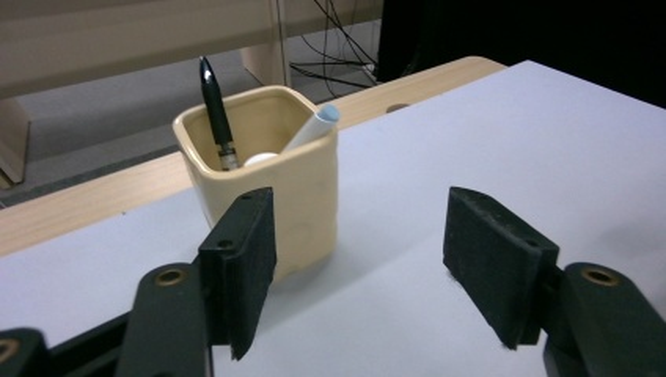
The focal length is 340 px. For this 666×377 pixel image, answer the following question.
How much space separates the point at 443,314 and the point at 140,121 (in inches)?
73.88

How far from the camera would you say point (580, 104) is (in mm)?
444

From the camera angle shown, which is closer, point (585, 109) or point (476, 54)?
point (585, 109)

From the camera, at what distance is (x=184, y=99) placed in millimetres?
1885

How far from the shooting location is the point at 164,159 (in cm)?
39.9

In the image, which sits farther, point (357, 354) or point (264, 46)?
point (264, 46)

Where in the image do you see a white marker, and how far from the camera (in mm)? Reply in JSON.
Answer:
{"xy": [314, 131], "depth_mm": 190}

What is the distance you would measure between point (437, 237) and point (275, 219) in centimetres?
14.7

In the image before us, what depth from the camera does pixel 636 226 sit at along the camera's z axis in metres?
0.292

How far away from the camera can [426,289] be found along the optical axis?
0.815 feet

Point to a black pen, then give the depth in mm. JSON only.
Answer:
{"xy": [214, 110], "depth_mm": 209}

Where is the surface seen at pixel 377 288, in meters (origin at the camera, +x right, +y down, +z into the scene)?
(0.033, 0.073, 0.249)

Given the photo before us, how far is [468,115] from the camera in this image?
0.426 metres

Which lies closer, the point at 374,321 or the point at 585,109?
the point at 374,321

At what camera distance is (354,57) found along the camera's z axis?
203.2 centimetres

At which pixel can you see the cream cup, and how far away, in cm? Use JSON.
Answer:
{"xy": [302, 203], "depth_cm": 20.7}

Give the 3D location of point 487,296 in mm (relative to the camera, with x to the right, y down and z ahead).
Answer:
(38, 26, 84)

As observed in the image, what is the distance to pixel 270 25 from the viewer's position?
1542 mm

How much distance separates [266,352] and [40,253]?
211mm

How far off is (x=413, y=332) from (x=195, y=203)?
0.218 meters
